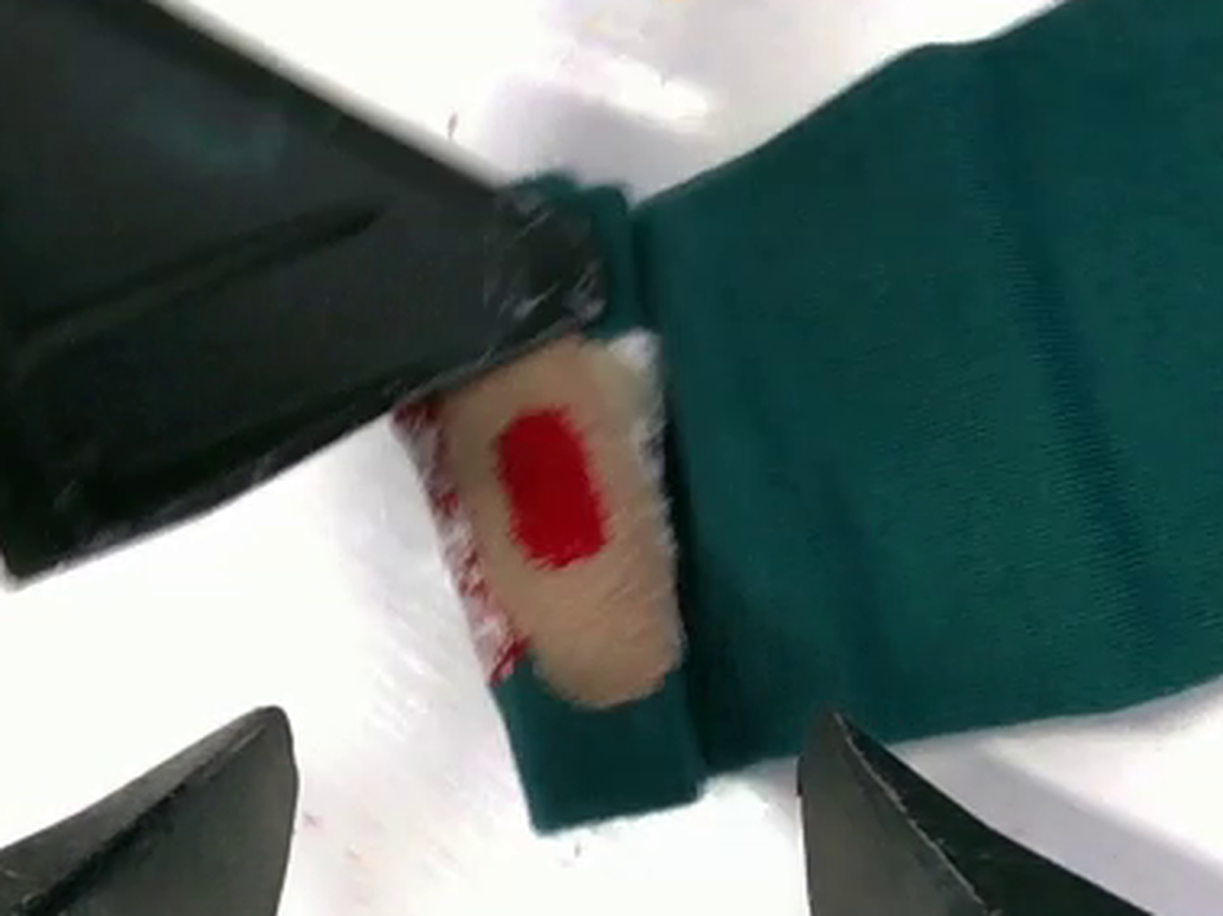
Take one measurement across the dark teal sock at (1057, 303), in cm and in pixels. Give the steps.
Physical size ~ 8.5 cm
Endpoints: (980, 43), (1172, 689)
Apparent size = sqrt((1172 - 980)**2 + (689 - 43)**2) = 674 px
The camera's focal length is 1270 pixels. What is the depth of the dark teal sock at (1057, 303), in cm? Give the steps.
Distance from the camera = focal length * physical size / apparent size = 1270 * 8.5 / 674 = 16.0 cm
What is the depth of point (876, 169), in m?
0.169
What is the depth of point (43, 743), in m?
0.272
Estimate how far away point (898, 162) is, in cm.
16.7
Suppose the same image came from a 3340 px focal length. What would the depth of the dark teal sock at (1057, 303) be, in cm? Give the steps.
Distance from the camera = focal length * physical size / apparent size = 3340 * 8.5 / 674 = 42.1 cm
